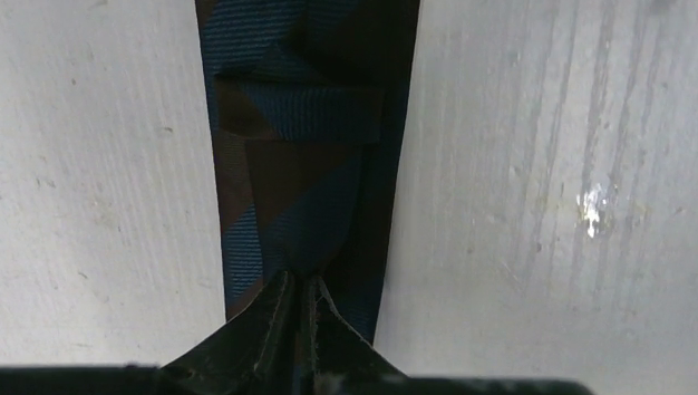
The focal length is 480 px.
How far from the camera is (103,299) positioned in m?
0.176

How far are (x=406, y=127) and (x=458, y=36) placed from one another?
2.6cm

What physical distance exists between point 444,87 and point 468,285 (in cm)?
5.9

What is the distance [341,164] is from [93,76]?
8.1 cm

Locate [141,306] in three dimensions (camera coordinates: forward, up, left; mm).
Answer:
(173, -41, 78)

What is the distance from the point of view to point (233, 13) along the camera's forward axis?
125 mm

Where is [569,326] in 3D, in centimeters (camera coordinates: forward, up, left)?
(14.7, -3.9, -6.6)

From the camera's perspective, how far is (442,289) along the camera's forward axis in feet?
0.491

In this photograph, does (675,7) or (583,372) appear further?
(583,372)

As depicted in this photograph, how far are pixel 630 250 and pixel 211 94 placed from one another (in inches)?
4.87

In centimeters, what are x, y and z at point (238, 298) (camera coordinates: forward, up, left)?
(15.9, -3.4, 3.8)

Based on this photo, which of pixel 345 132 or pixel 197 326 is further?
pixel 197 326

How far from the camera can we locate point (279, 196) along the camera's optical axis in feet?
0.444

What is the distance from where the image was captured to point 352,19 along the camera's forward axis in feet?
0.401

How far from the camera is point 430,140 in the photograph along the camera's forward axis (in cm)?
13.4

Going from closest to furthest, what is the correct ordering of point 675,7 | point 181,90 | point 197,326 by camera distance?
point 675,7
point 181,90
point 197,326

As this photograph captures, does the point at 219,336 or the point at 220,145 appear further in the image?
the point at 220,145

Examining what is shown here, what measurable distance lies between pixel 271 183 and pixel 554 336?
9.8 cm

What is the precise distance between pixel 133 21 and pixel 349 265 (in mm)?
94

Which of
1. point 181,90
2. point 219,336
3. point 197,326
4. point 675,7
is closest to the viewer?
point 219,336

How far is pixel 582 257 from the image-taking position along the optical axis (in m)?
0.138

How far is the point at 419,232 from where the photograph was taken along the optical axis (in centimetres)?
14.4

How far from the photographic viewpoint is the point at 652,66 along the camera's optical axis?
11.9cm
